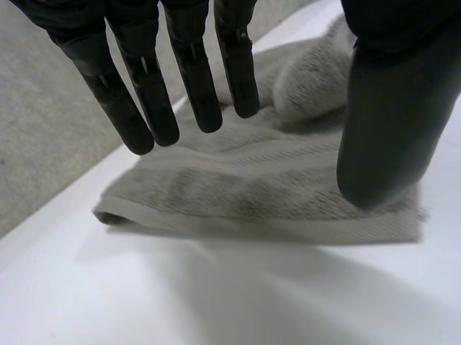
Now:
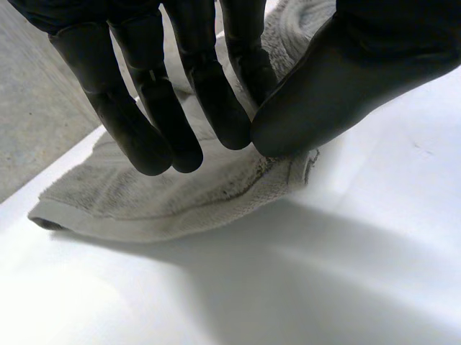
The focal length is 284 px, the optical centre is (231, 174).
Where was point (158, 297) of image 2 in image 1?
[220, 277]
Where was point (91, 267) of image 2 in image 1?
[149, 256]
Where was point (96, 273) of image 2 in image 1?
[154, 260]
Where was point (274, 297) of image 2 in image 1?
[329, 272]
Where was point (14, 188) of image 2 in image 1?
[54, 192]
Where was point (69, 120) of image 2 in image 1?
[106, 130]
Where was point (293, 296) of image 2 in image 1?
[346, 271]
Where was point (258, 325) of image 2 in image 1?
[317, 294]
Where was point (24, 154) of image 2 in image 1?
[65, 161]
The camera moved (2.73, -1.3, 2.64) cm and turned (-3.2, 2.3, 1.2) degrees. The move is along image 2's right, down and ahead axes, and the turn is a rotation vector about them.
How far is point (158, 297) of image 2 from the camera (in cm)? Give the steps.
Same point in image 1: (220, 277)
Lens distortion: small
Corrected for the turn = (220, 277) rotated by (3.2, -2.3, -1.2) degrees = (211, 260)
Shift in x = 211 - 158 = 53 px
Pixels from centre = 211 - 231 = -20 px
Depth = (focal length * move right - pixels from centre * move ahead) / shift = (284 * 2.73 - (-20) * 2.64) / 53 = (775.32 - (-52.8)) / 53 = 828.12 / 53 = 15.6 cm
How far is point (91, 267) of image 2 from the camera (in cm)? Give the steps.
Same point in image 1: (149, 256)
Lens distortion: small
Corrected for the turn = (149, 256) rotated by (3.2, -2.3, -1.2) degrees = (139, 242)
Shift in x = 139 - 91 = 48 px
Pixels from centre = 139 - 231 = -92 px
Depth = (focal length * move right - pixels from centre * move ahead) / shift = (284 * 2.73 - (-92) * 2.64) / 48 = (775.32 - (-242.88)) / 48 = 1018.2 / 48 = 21.2 cm
